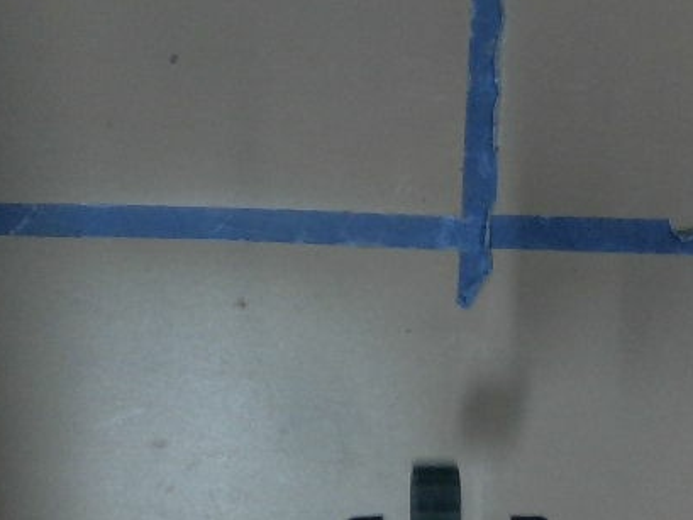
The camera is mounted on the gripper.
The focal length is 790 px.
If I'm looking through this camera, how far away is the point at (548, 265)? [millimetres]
227 millimetres.

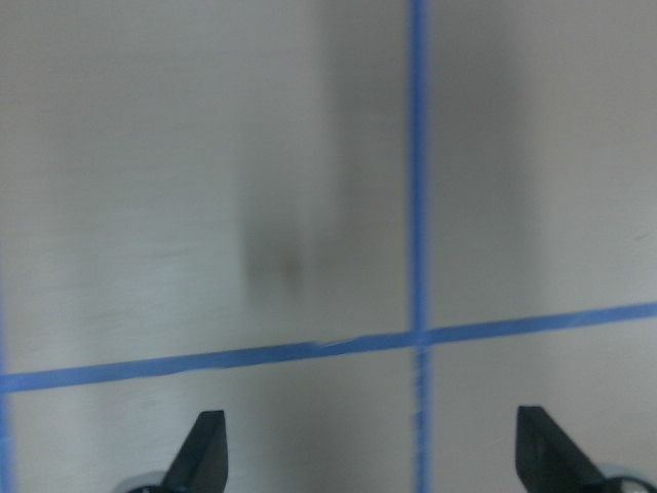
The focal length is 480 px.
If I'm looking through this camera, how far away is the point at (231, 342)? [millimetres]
278 millimetres.

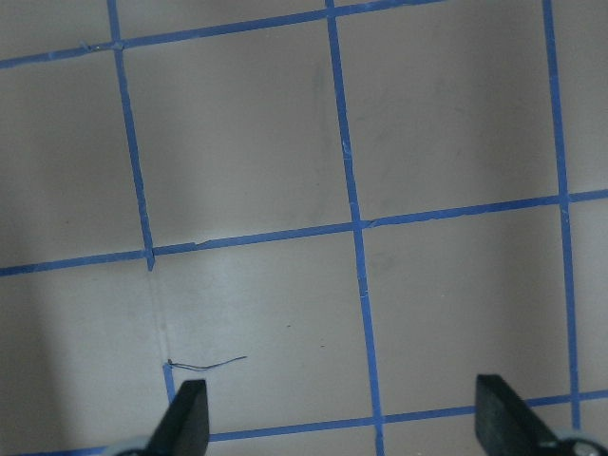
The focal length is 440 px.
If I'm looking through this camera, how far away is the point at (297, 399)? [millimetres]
535 millimetres.

